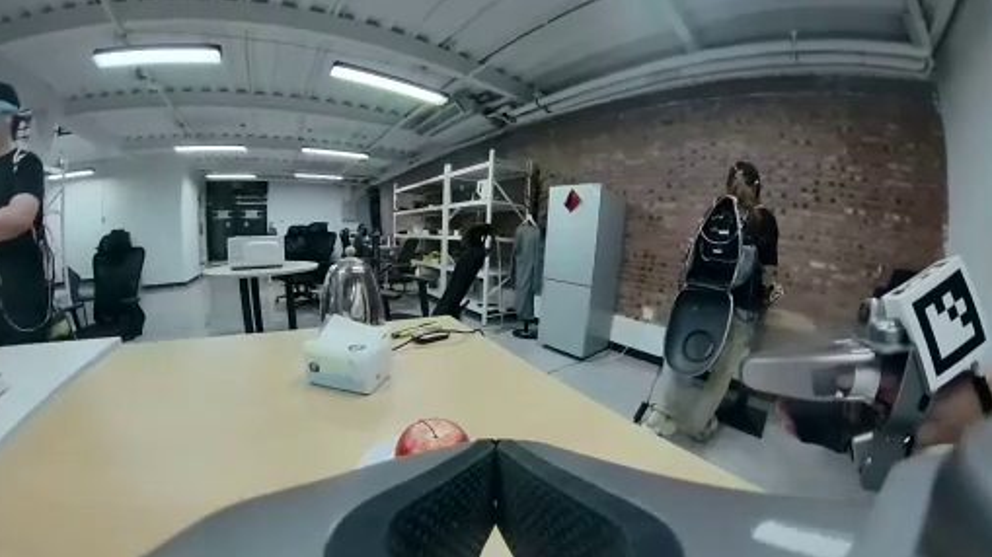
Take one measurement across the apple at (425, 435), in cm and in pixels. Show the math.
Physical size ≈ 6.4 cm
Opposite edges: (398, 439), (462, 430)
Size in the image = √((462 − 398)² + (439 − 430)²) = 65 px
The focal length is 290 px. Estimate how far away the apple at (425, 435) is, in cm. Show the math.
Depth = focal length × physical size / size in the image = 290 × 6.4 / 65 = 28.6 cm
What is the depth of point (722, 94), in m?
1.767
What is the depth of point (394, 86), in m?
2.402
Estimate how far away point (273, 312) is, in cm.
336.1
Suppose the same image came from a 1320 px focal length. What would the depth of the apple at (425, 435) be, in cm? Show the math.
Depth = focal length × physical size / size in the image = 1320 × 6.4 / 65 = 130.0 cm
